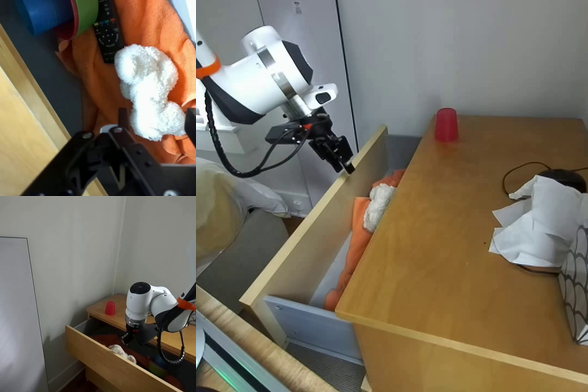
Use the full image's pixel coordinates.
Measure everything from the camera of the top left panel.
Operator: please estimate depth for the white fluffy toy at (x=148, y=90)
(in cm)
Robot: Approximately 32.5 centimetres.
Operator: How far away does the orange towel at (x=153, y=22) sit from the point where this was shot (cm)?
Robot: Approximately 34.3 centimetres.
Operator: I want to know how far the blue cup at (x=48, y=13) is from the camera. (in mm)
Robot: Approximately 299 millimetres.
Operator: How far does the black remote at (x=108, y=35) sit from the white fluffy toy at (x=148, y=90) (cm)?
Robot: Approximately 12.4 centimetres.
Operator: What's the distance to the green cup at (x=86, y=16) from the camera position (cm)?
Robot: Approximately 30.8 centimetres.
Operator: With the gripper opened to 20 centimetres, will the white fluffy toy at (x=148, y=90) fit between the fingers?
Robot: Yep.
